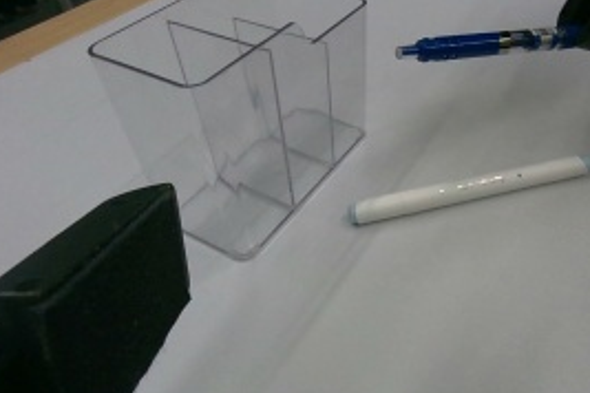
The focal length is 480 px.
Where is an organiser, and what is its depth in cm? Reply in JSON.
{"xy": [230, 71], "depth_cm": 18.3}
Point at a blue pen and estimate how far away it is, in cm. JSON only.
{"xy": [465, 45], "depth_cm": 23.4}
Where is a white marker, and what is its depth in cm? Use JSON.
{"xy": [416, 199], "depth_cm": 26.0}
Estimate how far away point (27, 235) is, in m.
0.260
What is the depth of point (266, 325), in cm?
22.1
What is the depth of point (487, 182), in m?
0.268
